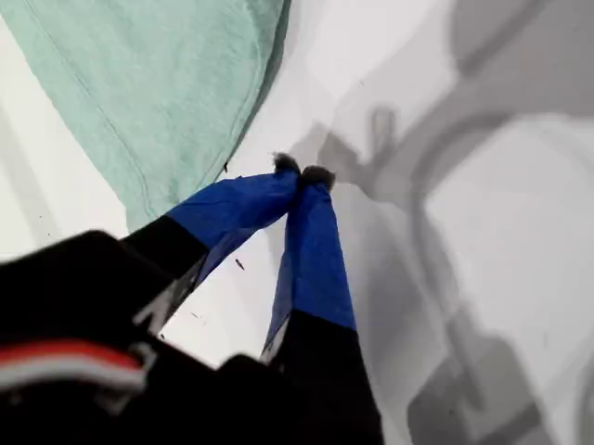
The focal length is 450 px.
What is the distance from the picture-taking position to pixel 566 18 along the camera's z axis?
0.12 m

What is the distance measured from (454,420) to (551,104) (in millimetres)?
111

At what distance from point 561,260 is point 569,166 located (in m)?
0.03

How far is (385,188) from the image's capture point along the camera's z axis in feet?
0.51

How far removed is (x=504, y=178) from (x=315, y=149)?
2.57 inches

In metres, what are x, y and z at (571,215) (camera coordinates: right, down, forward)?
(0.076, -0.002, 0.126)

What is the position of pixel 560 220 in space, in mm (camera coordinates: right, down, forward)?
(74, -1, 128)

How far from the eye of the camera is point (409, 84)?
14.2 cm

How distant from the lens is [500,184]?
134mm

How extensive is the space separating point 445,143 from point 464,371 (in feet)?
0.26

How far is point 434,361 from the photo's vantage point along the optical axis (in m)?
0.16

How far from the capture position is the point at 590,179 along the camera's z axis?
121 mm

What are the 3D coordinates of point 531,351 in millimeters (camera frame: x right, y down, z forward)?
(73, 40, 142)

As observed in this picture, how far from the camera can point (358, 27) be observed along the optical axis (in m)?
0.15

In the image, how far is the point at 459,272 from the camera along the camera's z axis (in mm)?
149

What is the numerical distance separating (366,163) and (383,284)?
45 mm

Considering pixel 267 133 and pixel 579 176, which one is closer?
pixel 579 176

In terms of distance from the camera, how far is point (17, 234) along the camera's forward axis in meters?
0.38

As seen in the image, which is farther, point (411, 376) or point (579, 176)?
point (411, 376)
